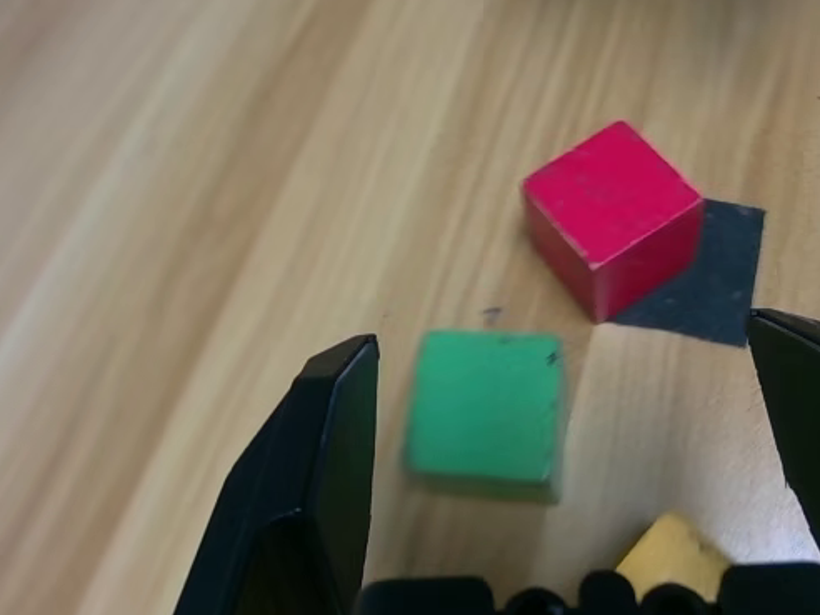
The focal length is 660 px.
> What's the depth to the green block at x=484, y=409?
Its depth is about 0.178 metres.
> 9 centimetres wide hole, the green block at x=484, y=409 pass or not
Yes.
